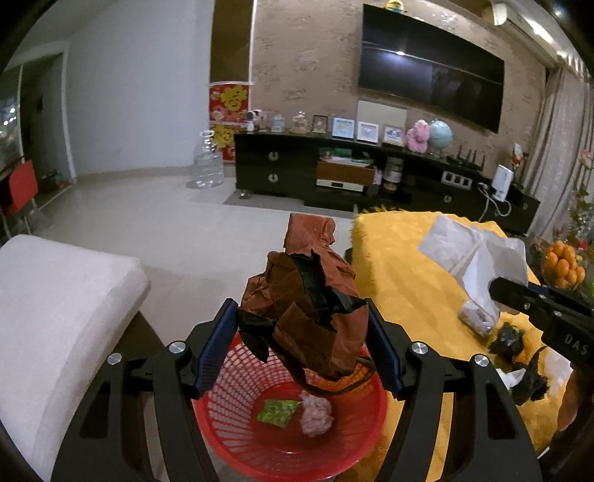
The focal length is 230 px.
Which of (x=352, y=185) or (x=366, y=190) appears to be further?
(x=366, y=190)

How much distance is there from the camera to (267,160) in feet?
4.20

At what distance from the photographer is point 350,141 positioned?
3.834 ft

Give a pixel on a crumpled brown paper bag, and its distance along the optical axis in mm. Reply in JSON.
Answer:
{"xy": [308, 300], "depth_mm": 89}

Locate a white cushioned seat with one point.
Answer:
(59, 304)

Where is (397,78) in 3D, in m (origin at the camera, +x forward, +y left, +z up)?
(1.114, -0.667, 1.122)

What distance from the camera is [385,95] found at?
4.275ft

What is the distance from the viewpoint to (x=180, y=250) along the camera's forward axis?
1013 mm

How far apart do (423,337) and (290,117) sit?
4.652 feet

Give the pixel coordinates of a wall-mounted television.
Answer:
[431,67]

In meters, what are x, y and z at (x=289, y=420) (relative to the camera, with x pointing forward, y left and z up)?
(0.302, 0.012, -0.289)

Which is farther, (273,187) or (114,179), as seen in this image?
(114,179)

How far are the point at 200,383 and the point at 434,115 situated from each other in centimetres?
195.2

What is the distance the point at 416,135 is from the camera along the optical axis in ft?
3.66

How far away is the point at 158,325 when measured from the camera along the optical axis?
67.2cm

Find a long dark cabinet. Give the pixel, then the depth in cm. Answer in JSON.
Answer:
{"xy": [283, 165], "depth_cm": 129.8}

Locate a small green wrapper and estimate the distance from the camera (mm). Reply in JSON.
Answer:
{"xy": [277, 410], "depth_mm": 309}

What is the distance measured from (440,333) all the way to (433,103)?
1.64 m

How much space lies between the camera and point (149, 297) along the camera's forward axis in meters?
0.77

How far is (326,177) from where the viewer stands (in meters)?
1.36

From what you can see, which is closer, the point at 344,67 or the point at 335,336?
the point at 335,336

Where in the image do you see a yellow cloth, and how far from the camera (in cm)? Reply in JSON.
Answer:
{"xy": [401, 260], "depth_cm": 41.6}

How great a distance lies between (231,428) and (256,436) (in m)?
0.10
